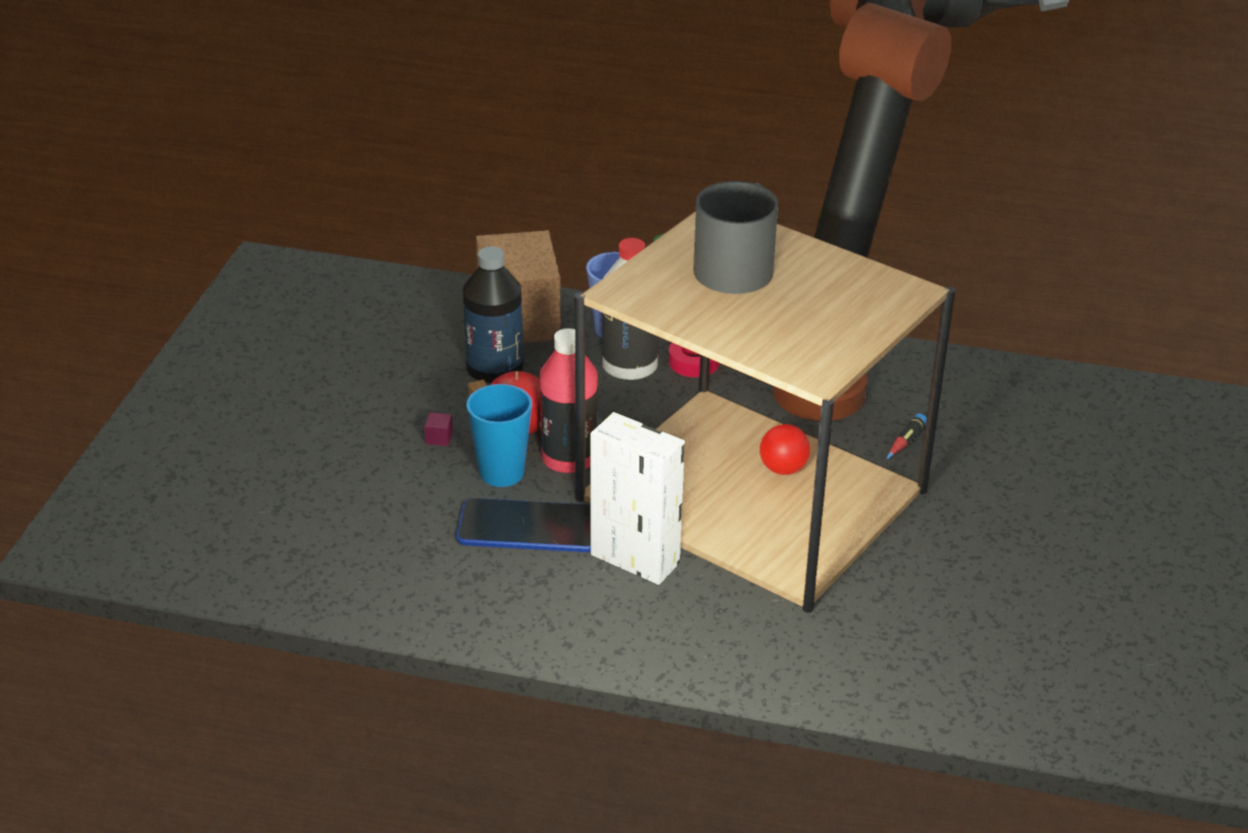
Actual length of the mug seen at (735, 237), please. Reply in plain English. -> A ruler laid along the mug seen at (735, 237) would read about 12 centimeters.
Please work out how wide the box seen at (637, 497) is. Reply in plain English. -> Edge to edge, the box seen at (637, 497) spans 10 centimeters.
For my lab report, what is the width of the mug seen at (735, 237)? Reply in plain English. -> The breadth of the mug seen at (735, 237) is about 8 centimeters.
